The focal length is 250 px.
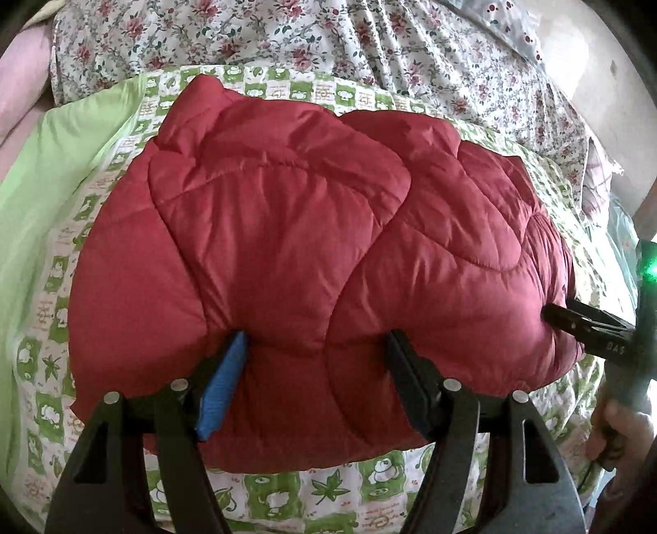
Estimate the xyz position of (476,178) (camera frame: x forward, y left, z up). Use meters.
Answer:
(0.184, -0.145, 0.081)

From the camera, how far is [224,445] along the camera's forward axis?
8.8 centimetres

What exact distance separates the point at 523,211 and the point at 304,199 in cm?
20.5

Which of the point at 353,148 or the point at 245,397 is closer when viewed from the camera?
the point at 245,397

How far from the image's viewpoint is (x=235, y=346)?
0.313 ft

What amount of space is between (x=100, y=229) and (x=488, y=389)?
0.23 m

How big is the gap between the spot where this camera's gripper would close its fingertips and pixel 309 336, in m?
0.03

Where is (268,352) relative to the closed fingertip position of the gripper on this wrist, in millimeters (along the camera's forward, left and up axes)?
(-24, 21, -3)

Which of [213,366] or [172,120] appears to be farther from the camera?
[172,120]

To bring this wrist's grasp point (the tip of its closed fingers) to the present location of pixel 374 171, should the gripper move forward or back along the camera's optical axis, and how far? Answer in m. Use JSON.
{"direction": "forward", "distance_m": 0.022}

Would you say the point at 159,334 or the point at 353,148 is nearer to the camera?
the point at 159,334

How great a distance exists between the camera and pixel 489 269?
0.12 meters

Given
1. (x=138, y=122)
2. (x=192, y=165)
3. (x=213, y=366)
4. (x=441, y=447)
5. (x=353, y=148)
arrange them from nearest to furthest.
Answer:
(x=441, y=447), (x=213, y=366), (x=192, y=165), (x=353, y=148), (x=138, y=122)

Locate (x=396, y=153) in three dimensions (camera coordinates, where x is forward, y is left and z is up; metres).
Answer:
(0.181, -0.065, 0.092)

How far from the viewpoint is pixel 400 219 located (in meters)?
0.14

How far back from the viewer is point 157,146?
151 millimetres

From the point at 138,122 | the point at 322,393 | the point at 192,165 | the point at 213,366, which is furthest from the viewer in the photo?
the point at 138,122

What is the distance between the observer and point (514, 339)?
0.11 metres

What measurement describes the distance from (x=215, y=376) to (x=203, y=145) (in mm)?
158

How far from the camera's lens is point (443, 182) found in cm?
15.8

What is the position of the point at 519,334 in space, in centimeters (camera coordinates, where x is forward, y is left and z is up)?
(10.8, -11.8, -3.8)

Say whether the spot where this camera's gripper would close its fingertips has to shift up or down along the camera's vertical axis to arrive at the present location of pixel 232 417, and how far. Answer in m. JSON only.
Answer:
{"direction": "down", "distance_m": 0.032}

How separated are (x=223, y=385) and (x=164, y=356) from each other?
36 millimetres

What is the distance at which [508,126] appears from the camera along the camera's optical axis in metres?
0.46

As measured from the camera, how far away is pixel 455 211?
14.3 cm

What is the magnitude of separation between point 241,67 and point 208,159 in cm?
33.9

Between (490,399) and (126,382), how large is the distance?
149 millimetres
